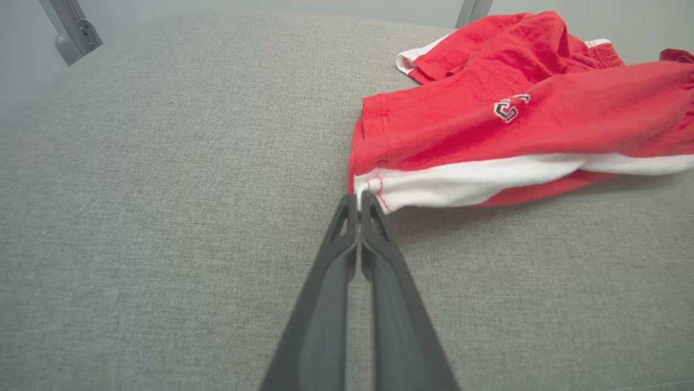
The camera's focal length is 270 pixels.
The distance between the camera and point (634, 162) comes out to 16.4 cm.
The distance between the camera and point (140, 327) comes out to 12.1 cm.
The distance between the camera and point (277, 132) comes out to 19.2 cm.
The distance between the camera and point (109, 303) comes out to 12.4 cm.
The distance between the camera and point (110, 304) comes out to 12.4 cm.
